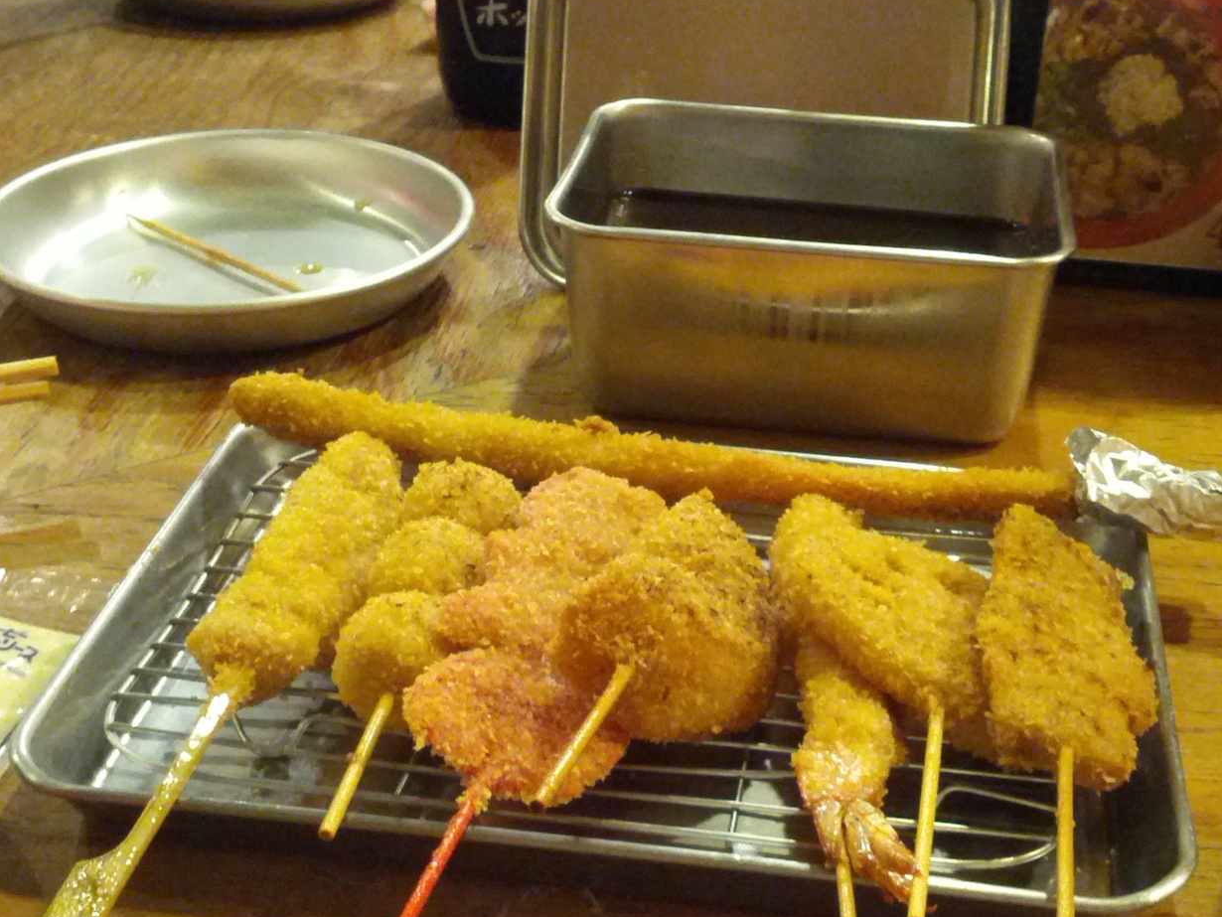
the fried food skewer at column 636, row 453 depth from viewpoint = 46 centimeters
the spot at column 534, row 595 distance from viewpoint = 40 centimeters
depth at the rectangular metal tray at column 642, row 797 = 37 centimeters
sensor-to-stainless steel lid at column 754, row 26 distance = 56 centimeters
